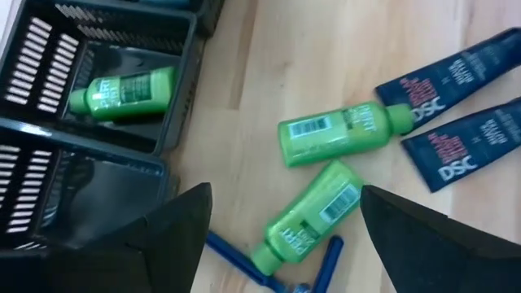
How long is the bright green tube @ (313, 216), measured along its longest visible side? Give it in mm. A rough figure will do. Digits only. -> 99
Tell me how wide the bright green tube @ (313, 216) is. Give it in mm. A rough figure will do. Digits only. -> 34
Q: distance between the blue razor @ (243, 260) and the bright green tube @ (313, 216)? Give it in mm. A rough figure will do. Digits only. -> 71
